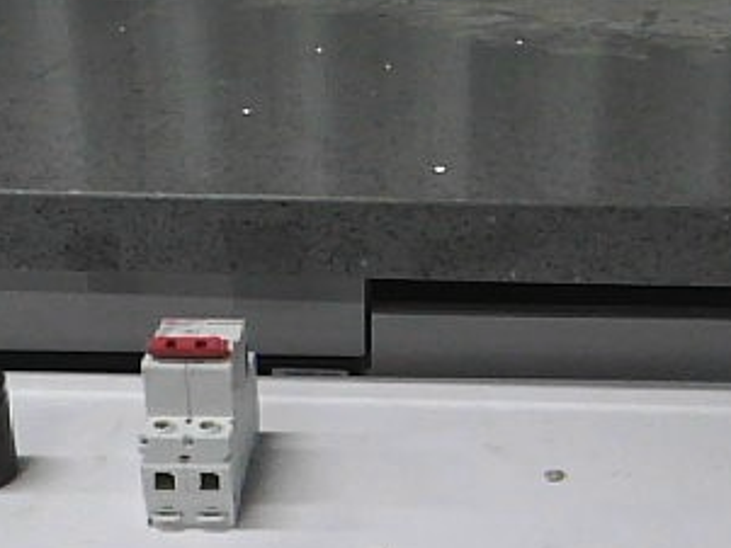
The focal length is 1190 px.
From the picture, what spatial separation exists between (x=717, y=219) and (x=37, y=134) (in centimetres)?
35.1

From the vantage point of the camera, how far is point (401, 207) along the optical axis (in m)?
0.540

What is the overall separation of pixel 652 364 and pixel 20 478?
0.982 ft

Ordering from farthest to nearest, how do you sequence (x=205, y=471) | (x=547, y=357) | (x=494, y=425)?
(x=547, y=357)
(x=494, y=425)
(x=205, y=471)

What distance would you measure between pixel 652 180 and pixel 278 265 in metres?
0.180

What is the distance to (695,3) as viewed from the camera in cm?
103.2

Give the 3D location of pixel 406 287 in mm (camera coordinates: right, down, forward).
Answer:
(20, 7, 584)

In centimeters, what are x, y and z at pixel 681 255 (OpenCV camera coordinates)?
(14.2, -0.8, 54.0)

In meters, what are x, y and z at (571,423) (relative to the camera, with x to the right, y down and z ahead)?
(0.095, 0.069, 0.547)

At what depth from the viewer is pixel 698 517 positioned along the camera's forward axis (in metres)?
0.474

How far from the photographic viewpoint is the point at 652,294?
57.7 centimetres

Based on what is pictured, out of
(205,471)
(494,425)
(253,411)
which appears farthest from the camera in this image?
(494,425)

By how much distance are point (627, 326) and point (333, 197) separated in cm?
15.5

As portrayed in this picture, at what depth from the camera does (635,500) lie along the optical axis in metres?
0.486

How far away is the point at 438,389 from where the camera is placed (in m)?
0.579

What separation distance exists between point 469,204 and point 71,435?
207 millimetres

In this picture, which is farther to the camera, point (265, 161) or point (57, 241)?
point (265, 161)

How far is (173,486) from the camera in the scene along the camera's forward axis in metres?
0.457

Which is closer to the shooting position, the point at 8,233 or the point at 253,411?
the point at 253,411

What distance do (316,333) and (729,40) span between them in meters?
0.464

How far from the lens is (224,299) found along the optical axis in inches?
22.59

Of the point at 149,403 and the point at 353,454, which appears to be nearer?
the point at 149,403

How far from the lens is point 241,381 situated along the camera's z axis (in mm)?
481
